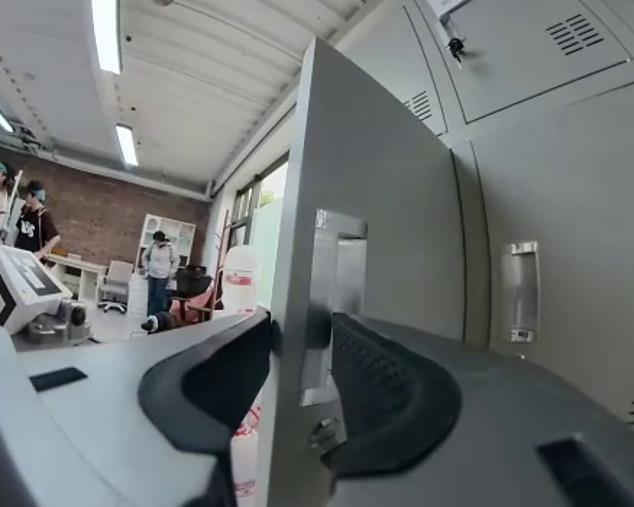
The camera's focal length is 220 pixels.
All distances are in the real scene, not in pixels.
- Measure the straight-line distance from the spot at (142, 190) to the spot at (183, 307). Tell me briefly.
- I'd say 2.98 m.
- If you stretched a string from the spot at (372, 73) straight to the spot at (172, 216), how long would it be? Tell me briefly.
- Around 4.64 m.
- How far from the camera would you say the spot at (172, 216) is? Tell me briefly.
- Around 3.87 m.
- If I'm looking through this camera, how far away is the spot at (219, 238)? Tell me briefly.
- I'd estimate 3.61 m.
- Tell me how much more distant the spot at (142, 190) is than the spot at (183, 307). Tell me briefly.
- The spot at (142, 190) is farther by 1.19 m.
- Which of the spot at (484, 138) and the spot at (119, 120) is the camera farther from? Tell me briefly.
- Looks like the spot at (119, 120).
- Distance, the spot at (219, 238) to the spot at (119, 120)? Tell me briefly.
- roughly 2.46 m
